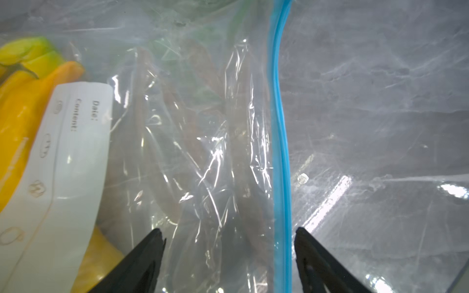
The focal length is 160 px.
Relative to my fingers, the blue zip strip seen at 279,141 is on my right.
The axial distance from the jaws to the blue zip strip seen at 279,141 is 6.5 cm.
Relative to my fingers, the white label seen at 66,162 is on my left.
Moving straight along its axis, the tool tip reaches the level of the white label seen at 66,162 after 2.7 cm.
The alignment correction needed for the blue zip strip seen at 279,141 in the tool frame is 4.2 cm right and 2.5 cm up.
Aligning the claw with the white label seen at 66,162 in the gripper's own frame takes 10.5 cm left and 3.0 cm up.
